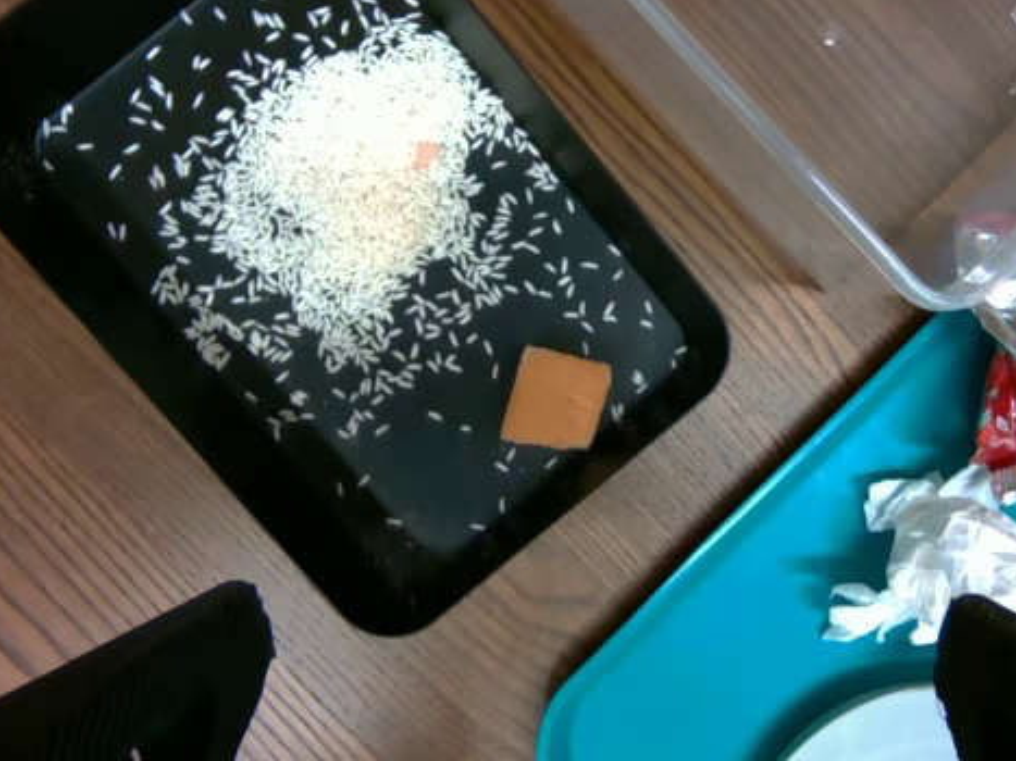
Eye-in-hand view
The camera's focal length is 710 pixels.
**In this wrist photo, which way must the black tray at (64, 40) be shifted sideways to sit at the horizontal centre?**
right

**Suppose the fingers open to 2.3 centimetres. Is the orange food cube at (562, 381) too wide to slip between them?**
Yes.

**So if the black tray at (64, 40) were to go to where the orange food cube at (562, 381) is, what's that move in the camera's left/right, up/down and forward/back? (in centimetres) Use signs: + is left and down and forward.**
(-19.1, 13.2, 1.6)

